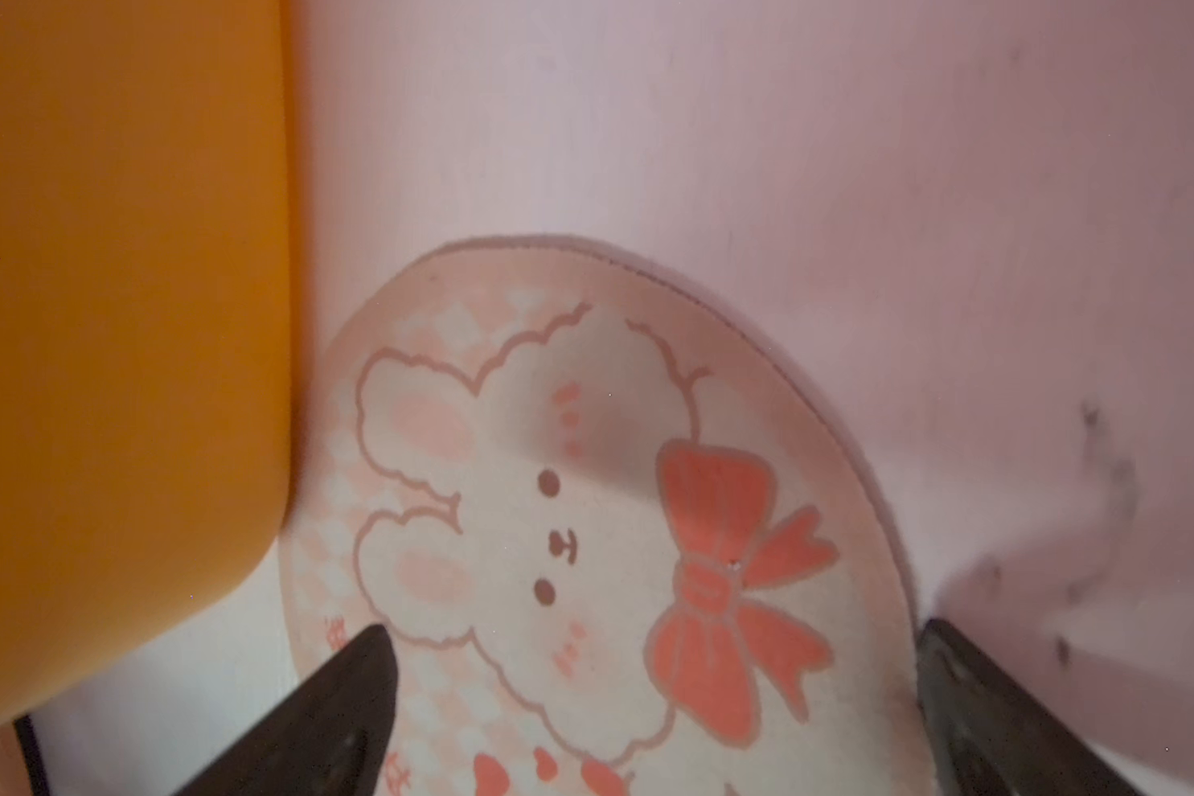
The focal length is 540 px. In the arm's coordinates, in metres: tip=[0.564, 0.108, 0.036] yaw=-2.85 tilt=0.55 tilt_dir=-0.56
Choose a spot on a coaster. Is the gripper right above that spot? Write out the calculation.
Coaster: at (585, 502)
Going straight down, the gripper lands at: (700, 604)
Offset right in the image ≈ -0.027 m
Offset up in the image ≈ 0.017 m
Image right, in the arm's axes = (cos(yaw), sin(yaw)) = (cos(-2.85), sin(-2.85)) = (-0.958, -0.287)
Image up, in the arm's axes = (-sin(yaw), cos(yaw)) = (0.287, -0.958)
Move = offset right · image right + offset up · image up = -0.027 · (-0.958, -0.287) + 0.017 · (0.287, -0.958) = (0.031, -0.009) m
Goal = tip + move = (0.564, 0.108) + (0.031, -0.009) = (0.595, 0.099) m
Length of the move = √(0.031² + (-0.009)²) = 0.032 m
Lined up (within 0.02 m)? 0.032 ≥ 0.02, so no
